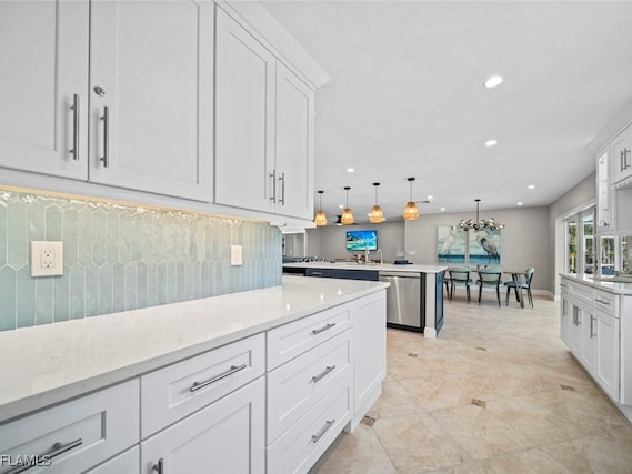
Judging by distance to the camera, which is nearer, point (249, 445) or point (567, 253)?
point (249, 445)

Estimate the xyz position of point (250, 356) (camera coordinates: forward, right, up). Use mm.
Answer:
(999, -230, -429)

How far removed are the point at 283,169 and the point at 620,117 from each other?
3.04m

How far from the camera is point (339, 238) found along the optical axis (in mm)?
11602

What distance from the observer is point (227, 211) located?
1.31 metres

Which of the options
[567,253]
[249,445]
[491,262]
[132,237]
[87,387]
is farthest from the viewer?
[491,262]

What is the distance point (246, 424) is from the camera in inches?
38.8

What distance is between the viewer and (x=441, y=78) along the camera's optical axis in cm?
193

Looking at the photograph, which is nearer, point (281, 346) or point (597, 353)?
point (281, 346)

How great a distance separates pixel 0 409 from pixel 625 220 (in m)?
4.08

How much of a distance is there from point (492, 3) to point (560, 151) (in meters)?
2.95

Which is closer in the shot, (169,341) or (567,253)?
(169,341)

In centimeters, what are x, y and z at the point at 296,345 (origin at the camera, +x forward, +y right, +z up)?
(121, -8, -47)

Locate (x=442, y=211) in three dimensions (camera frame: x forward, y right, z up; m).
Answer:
(8.45, 4.00, 0.81)

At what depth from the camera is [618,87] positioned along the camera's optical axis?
194 centimetres

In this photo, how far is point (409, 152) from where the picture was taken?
3503mm

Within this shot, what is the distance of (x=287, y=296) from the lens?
1582mm

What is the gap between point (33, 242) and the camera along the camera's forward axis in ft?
3.29

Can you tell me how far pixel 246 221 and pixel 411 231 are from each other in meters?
8.39

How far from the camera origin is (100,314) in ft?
3.72

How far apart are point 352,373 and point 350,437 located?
1.32 ft

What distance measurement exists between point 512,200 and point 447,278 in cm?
252

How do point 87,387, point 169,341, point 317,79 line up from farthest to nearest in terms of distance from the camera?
point 317,79 → point 169,341 → point 87,387
